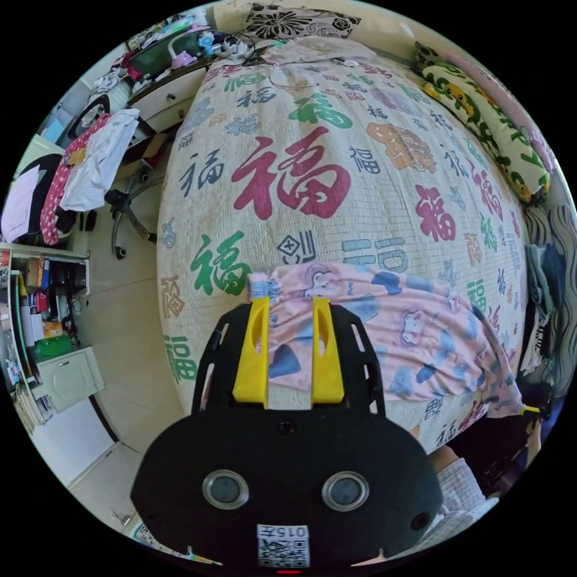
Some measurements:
1. How far away does pixel <229, 251> sit from the point where this was shot in inches? Digits only.
9.0
2. Estimate the camera's range to pixel <189, 229>. (in inches) Digits only.
9.1
3. How much distance separates the camera from pixel <350, 392> in inches? Digits only.
2.4
4. How far from the camera would you say pixel <218, 158> is in inches? Digits only.
9.0
5. Calculate the distance from pixel <144, 311> to pixel <302, 330>. (in inches) Digits only.
33.3
6. Depth to pixel <302, 330>, please. (in inches) Digits only.
8.9
7. How far is pixel <366, 209> from where the picture was taken in inches? Digits only.
8.7
